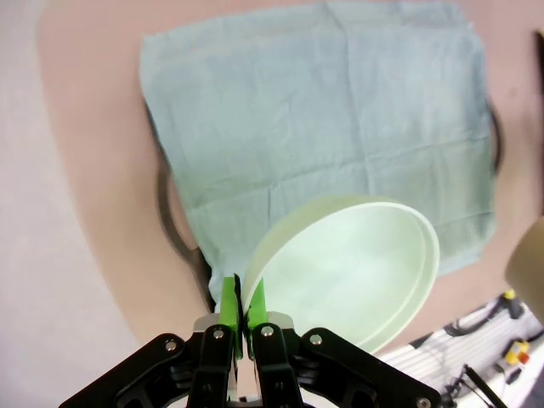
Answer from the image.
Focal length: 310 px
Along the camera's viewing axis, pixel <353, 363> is 3.5 inches out.
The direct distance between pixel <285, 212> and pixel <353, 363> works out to 9.6 inches.
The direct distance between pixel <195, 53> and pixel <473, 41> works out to 13.6 inches.
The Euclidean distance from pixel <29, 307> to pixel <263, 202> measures 14.8 inches.
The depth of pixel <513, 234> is 16.0 inches.
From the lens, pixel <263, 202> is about 12.8 inches away.
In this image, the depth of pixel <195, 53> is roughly 10.4 inches.
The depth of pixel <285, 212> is 13.0 inches.
